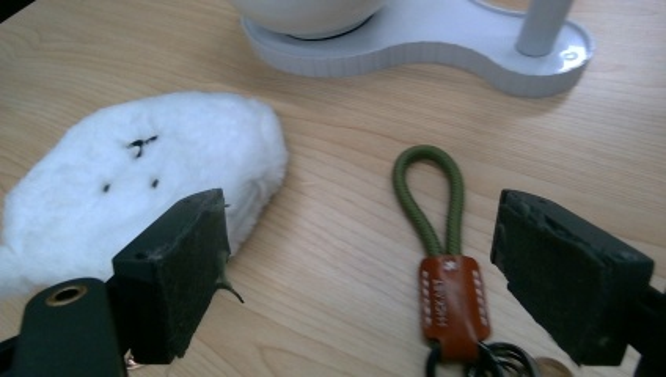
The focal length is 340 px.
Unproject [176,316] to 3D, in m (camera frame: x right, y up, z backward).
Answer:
(-0.031, -0.025, -0.068)

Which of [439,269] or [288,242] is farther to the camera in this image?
[288,242]

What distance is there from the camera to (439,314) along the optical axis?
0.435ft

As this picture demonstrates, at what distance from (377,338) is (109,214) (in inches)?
5.26

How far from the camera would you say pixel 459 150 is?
18.3 centimetres

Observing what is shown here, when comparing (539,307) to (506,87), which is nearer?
(539,307)

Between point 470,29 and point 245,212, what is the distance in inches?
7.00

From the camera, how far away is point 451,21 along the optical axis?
22.1cm

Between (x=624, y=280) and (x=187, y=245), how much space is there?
8.3 cm

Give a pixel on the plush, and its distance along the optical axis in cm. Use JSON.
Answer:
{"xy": [134, 179], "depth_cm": 16.8}

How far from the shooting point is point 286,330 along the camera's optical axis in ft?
0.483

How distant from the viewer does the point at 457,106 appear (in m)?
0.199

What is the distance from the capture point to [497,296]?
14.1 centimetres

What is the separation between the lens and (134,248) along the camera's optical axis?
65 mm

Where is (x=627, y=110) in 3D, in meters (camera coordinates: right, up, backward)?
(0.157, 0.042, -0.179)

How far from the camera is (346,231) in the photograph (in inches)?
6.60

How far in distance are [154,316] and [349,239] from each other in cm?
11.0
